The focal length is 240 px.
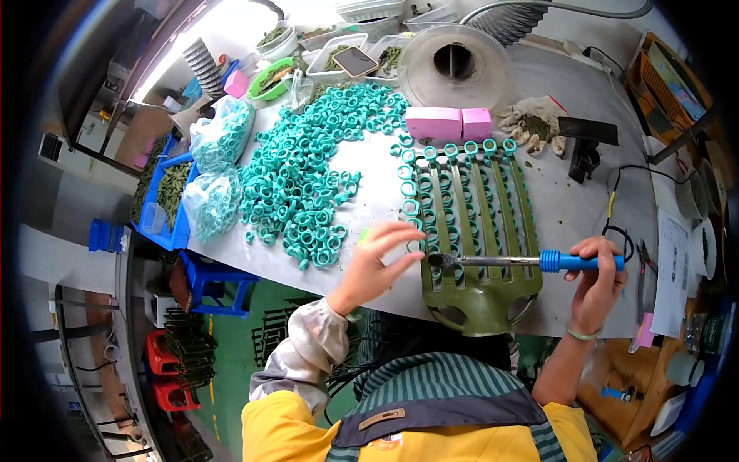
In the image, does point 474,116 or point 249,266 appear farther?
point 249,266

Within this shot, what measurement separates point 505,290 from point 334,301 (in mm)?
261

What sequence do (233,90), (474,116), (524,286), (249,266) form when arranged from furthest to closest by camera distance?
(233,90) > (249,266) > (474,116) > (524,286)

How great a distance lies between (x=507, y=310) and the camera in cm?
32.8

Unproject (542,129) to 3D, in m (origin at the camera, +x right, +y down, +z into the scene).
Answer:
(0.359, -0.249, 0.390)

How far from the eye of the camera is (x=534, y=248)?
1.084 feet

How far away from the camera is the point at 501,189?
36.8 centimetres

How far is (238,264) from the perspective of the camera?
1.819 feet

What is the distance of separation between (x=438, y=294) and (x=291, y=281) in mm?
316

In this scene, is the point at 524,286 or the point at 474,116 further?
the point at 474,116

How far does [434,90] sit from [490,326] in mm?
469

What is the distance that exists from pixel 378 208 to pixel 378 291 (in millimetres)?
190

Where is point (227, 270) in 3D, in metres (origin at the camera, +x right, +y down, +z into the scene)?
(-0.924, 0.169, 1.202)

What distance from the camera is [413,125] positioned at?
43.5cm

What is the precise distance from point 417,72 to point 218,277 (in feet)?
4.900

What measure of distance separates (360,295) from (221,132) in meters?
0.597

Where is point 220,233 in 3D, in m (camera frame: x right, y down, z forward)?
(-0.467, -0.027, 0.576)

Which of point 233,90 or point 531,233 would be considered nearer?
point 531,233

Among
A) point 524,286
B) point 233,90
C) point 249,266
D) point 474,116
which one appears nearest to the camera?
point 524,286

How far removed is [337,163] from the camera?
0.518 metres

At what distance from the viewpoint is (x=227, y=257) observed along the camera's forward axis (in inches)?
22.57

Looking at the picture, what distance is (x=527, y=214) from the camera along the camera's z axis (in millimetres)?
345

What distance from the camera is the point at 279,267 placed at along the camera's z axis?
0.514m
